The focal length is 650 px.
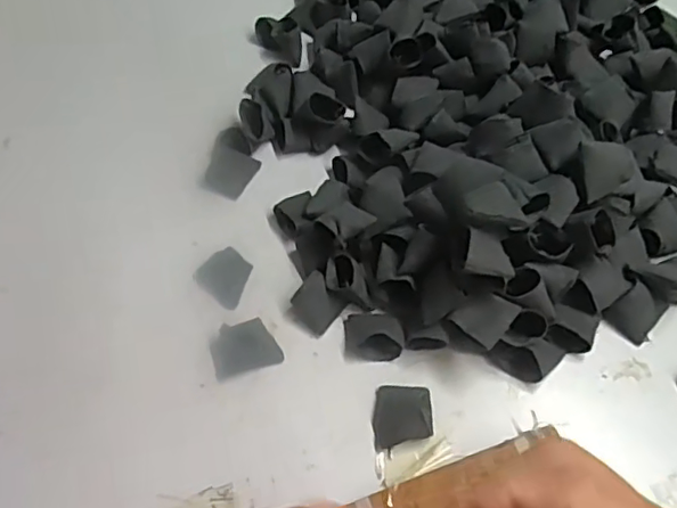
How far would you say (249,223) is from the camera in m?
0.544

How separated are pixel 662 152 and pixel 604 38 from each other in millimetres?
153

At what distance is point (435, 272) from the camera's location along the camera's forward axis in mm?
448

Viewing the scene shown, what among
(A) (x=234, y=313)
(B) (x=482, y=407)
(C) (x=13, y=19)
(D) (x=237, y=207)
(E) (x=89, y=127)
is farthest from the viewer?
(C) (x=13, y=19)

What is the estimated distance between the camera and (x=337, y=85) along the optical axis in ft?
2.050

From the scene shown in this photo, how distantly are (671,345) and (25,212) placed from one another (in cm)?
52.9

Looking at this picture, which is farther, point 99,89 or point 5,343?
point 99,89

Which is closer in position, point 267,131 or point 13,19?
point 267,131

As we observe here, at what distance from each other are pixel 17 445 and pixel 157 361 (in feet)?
0.343

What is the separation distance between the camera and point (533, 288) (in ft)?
1.463

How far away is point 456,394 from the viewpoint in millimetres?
454

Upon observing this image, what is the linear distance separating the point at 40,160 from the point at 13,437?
272 millimetres

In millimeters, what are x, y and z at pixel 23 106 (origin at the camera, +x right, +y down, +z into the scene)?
(-314, -147, 649)

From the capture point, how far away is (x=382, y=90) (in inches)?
23.64

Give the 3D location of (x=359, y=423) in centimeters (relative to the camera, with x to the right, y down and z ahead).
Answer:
(1.4, 11.5, 44.4)

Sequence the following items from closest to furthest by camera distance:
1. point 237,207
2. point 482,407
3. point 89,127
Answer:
point 482,407 < point 237,207 < point 89,127

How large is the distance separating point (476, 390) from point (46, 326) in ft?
1.057

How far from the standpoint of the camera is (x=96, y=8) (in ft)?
2.415

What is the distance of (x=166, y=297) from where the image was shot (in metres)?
0.507

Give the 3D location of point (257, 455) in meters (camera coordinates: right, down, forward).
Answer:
(-0.054, 0.134, 0.434)

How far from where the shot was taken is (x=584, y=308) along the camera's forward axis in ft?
1.551

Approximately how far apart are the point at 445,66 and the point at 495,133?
14.3 centimetres

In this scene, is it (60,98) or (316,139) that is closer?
(316,139)
